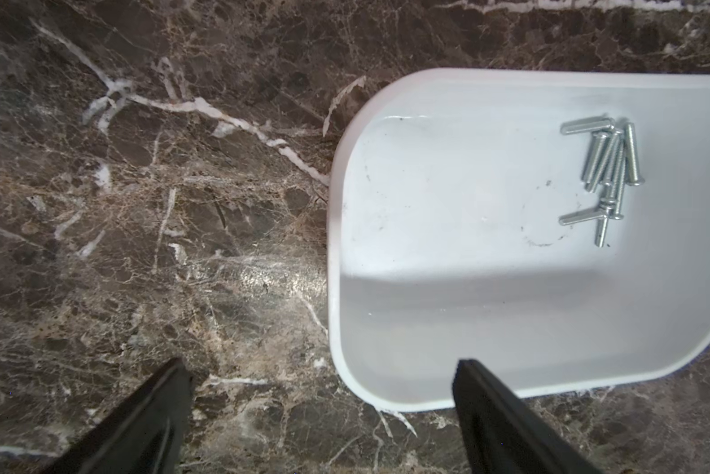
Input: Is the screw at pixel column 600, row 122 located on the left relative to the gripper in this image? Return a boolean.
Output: false
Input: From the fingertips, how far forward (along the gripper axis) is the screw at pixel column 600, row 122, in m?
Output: ~0.147 m
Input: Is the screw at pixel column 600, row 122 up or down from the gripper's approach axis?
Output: up
